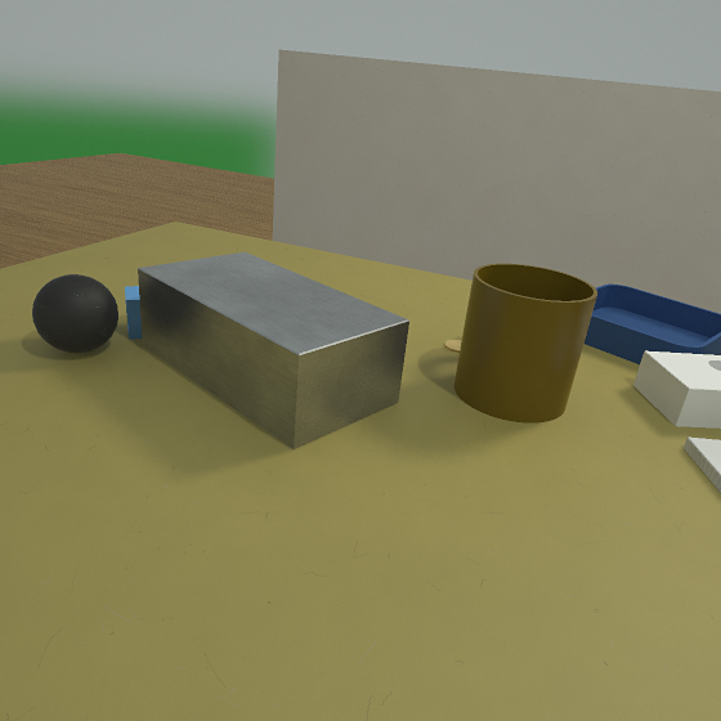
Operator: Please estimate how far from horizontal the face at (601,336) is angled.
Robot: About 90°.
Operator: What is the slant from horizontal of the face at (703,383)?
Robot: About 1°.
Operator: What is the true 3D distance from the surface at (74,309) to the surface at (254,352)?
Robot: About 0.145 m.
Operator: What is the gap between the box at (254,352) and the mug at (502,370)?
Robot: About 0.048 m.
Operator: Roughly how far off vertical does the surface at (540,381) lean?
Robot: About 0°.
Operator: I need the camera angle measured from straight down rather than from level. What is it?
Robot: About 65°.
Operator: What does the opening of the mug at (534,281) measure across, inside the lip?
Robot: About 0.078 m.
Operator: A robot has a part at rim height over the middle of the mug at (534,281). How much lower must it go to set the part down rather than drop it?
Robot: About 0.085 m.
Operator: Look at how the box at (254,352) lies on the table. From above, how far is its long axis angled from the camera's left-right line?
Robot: About 44°.
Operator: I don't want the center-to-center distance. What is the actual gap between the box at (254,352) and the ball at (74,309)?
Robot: About 0.015 m.
